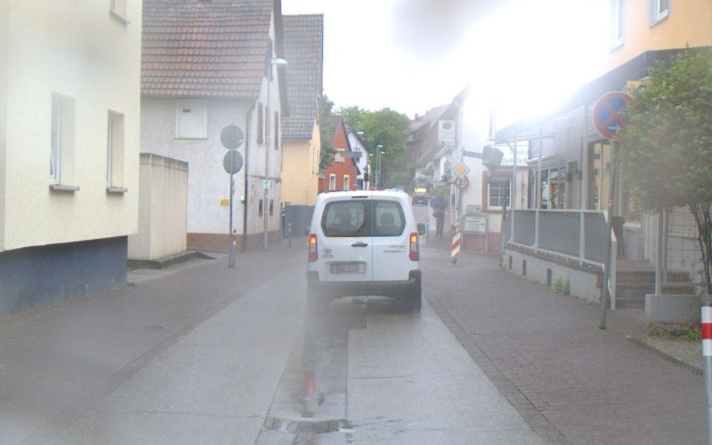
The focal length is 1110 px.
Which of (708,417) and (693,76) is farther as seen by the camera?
(693,76)

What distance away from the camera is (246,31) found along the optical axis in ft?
130

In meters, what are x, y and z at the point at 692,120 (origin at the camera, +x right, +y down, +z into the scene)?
(3.83, -1.11, 12.53)

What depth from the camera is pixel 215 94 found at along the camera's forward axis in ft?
123

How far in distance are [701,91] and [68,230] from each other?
892 cm

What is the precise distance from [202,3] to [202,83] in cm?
393

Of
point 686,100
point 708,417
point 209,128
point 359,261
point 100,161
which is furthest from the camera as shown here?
point 209,128

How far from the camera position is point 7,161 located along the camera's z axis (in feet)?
43.9

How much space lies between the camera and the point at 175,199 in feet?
97.2

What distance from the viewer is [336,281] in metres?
16.4

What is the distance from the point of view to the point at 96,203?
17.4m

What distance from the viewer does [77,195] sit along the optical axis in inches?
642

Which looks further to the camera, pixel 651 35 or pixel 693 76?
pixel 651 35

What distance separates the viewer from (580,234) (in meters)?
19.7

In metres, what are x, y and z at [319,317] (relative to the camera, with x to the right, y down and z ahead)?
(-0.54, 1.33, 16.29)

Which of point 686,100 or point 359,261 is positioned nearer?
point 686,100

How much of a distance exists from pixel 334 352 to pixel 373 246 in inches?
62.9

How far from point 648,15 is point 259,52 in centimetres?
2047

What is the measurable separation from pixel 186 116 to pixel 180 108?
0.33 meters

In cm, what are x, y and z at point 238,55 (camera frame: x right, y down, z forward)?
(-412, -557, 3874)

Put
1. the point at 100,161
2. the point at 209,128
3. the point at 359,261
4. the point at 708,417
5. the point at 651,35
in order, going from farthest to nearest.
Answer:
the point at 209,128
the point at 651,35
the point at 100,161
the point at 359,261
the point at 708,417

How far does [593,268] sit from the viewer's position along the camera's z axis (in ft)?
58.3

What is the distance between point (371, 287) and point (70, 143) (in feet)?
16.0
